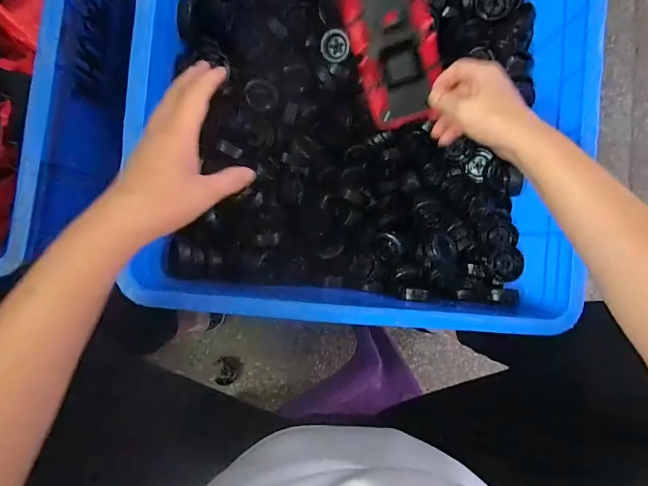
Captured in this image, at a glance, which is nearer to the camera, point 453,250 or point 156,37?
point 156,37

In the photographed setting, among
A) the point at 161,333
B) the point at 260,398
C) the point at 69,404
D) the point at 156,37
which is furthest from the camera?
the point at 260,398

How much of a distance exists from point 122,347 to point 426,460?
0.362m

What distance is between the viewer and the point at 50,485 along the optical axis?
433 mm

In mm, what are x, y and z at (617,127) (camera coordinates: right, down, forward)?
(610, -241, 799)

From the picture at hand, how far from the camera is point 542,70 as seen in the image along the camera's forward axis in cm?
50.9

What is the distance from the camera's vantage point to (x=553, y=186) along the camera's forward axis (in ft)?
1.078

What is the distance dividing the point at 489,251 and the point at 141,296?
41.9cm

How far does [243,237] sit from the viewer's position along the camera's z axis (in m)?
0.496

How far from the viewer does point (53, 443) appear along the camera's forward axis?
1.450 feet

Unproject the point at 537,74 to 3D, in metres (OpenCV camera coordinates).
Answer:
(0.288, -0.228, 0.519)

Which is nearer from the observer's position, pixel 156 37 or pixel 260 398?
pixel 156 37

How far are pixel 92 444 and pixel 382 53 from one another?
0.533 m

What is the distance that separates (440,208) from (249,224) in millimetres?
264

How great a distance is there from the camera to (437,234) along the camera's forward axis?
0.538 meters

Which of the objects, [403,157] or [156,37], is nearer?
[156,37]

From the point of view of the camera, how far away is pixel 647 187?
80.9 centimetres

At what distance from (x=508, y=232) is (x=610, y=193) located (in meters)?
0.243

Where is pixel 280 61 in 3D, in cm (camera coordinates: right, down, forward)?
(-5.7, -24.2, 51.8)

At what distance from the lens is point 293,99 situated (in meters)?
0.519

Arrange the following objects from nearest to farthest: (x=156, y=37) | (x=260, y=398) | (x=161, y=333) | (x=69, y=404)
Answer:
(x=156, y=37) < (x=69, y=404) < (x=161, y=333) < (x=260, y=398)

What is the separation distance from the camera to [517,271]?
50.9 cm

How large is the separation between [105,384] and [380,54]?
1.583 ft
